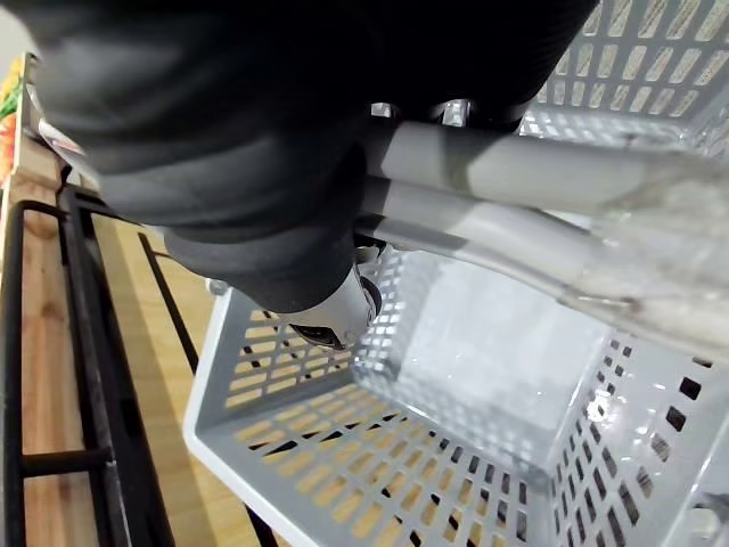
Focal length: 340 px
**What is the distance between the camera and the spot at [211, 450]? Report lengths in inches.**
9.9 in

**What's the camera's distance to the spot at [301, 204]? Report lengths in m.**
0.061 m

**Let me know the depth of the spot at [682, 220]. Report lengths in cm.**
5.7 cm

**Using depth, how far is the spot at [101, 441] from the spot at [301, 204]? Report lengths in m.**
0.416 m

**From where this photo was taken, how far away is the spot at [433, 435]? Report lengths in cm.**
32.0 cm

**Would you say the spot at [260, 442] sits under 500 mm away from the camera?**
yep

